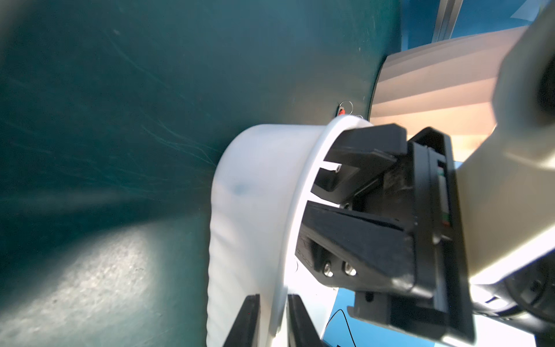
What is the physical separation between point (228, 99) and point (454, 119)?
351 mm

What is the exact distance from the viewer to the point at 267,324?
8.2 centimetres

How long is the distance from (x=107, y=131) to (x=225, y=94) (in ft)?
0.186

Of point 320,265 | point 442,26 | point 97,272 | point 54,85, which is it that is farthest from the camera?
point 442,26

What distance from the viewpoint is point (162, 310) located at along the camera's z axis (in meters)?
0.114

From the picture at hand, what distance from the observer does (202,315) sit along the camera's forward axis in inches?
5.71

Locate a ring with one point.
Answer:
[341, 111]

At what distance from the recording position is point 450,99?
28.8 cm

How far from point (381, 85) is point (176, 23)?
37.0cm

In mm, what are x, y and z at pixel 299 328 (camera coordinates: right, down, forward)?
(9, 48, 68)

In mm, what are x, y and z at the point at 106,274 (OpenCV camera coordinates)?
(-73, 37, 84)

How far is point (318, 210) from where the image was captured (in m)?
0.100

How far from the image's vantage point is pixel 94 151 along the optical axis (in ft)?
0.230

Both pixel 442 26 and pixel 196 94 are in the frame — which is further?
pixel 442 26

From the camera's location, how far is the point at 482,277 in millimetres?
86

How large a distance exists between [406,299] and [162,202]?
122mm

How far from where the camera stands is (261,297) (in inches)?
3.37

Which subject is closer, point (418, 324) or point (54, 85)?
point (54, 85)
